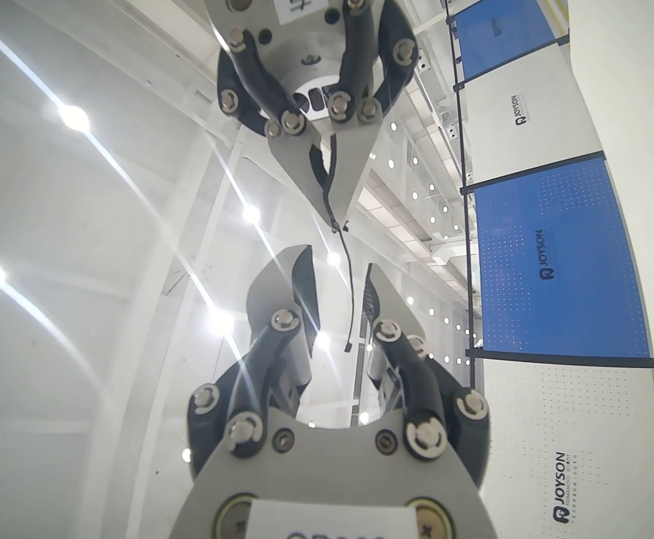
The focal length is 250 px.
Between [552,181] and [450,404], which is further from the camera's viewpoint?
[552,181]

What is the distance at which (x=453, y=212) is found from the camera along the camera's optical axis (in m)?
6.53

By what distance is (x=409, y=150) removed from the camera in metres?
5.75

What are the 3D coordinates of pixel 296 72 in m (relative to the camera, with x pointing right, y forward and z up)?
(-0.015, 0.098, 0.082)

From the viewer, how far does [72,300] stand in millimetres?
3007

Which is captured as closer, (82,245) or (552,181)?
(552,181)

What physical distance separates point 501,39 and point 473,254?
7.478 ft

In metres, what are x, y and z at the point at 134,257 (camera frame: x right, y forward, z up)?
(-2.901, 3.481, 0.182)

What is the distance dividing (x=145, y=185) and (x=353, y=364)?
501.3cm

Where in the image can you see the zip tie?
[351, 290]

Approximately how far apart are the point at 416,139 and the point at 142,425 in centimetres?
751.9

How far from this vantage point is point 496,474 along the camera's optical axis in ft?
4.69

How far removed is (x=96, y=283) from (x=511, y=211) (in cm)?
485.0

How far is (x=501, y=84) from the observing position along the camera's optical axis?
2142 millimetres

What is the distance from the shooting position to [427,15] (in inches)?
135.49

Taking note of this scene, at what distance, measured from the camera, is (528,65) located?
2.03 metres

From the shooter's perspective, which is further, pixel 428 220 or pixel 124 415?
pixel 428 220

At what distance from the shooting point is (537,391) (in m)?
1.46
